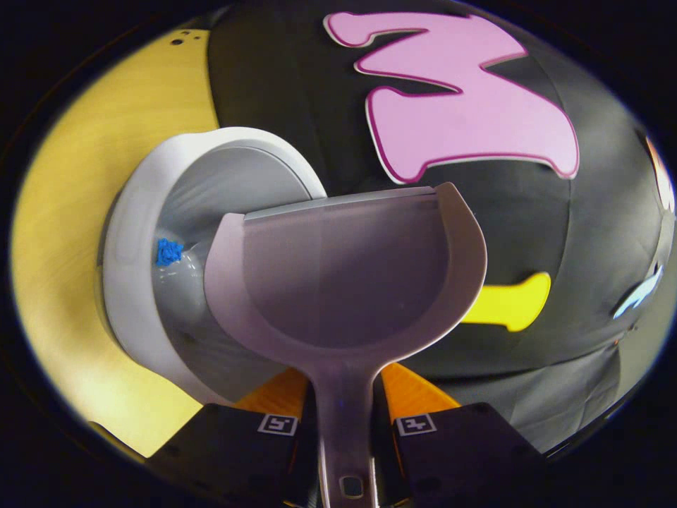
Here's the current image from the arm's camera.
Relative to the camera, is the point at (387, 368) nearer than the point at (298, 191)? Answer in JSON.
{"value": true}
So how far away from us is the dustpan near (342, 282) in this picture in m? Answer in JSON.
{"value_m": 0.161}
